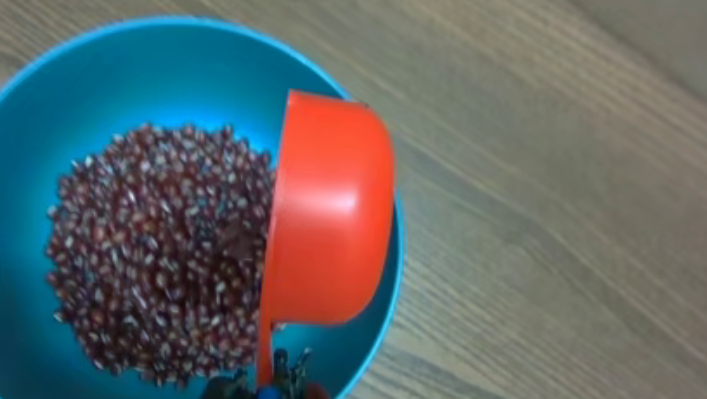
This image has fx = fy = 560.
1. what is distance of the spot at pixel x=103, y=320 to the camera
233 millimetres
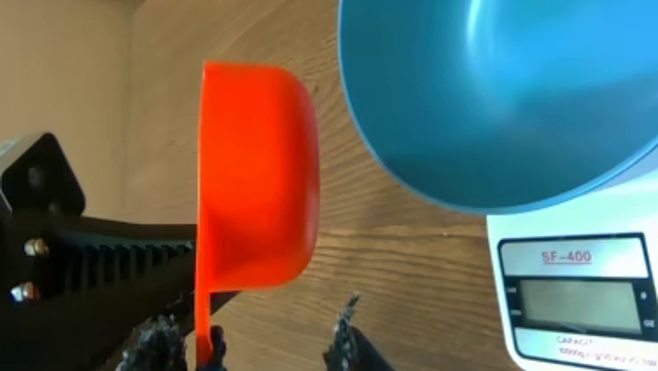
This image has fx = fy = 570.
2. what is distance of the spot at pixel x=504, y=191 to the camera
216 millimetres
